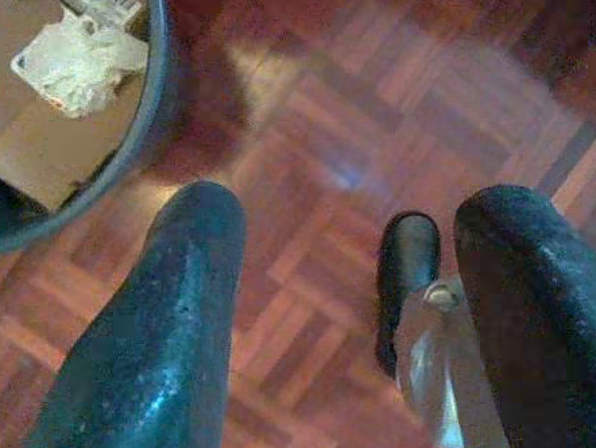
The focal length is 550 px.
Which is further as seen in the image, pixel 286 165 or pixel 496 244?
pixel 286 165

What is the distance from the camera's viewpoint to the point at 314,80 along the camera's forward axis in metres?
0.629

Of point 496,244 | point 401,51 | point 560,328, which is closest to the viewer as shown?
point 560,328

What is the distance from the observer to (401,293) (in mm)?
592

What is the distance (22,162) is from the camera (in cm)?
45.1

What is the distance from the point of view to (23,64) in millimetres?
443

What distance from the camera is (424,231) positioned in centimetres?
62.0

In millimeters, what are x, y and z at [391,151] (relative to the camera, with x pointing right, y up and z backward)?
(110, 86, -640)

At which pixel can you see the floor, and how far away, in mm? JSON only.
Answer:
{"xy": [415, 65], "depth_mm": 630}

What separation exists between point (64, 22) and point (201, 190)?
420mm

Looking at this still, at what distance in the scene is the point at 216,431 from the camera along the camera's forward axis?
0.239 feet

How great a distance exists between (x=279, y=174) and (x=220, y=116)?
9.7 cm

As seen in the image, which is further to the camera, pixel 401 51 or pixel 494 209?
pixel 401 51

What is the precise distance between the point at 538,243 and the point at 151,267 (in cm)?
5.3

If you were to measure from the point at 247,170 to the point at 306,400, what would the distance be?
279 millimetres

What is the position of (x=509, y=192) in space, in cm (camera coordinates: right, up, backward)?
(3.7, 0.6, -9.4)

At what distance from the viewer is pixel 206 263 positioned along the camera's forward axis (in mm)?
74

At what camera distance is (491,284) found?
88 millimetres
